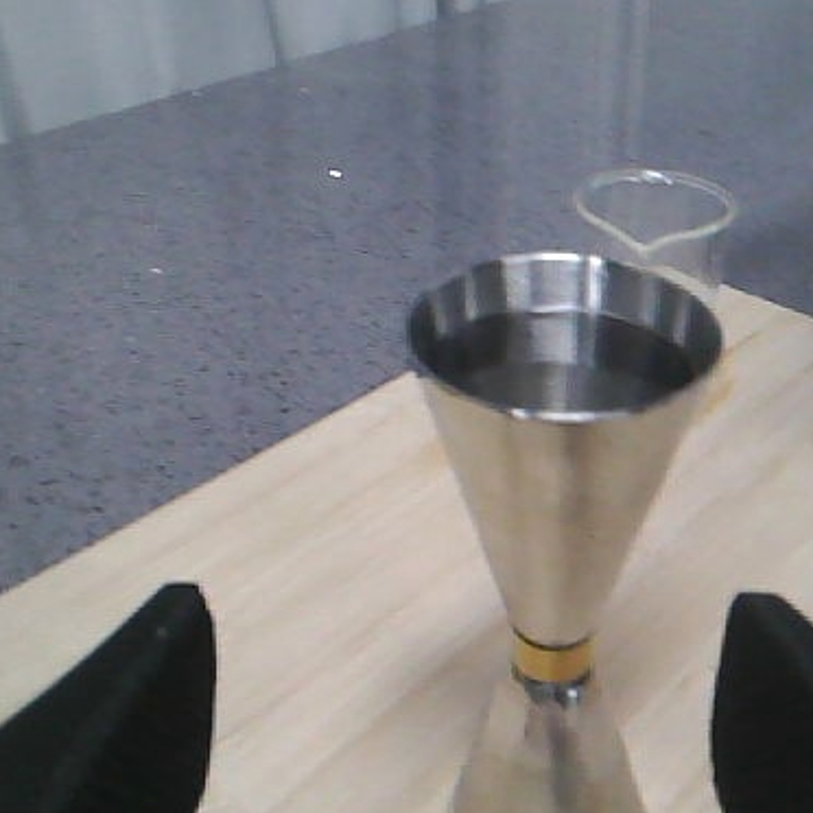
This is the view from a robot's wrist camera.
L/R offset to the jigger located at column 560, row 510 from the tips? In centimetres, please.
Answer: 1.3 centimetres right.
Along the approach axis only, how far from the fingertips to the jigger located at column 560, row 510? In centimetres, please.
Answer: Approx. 3.9 centimetres.
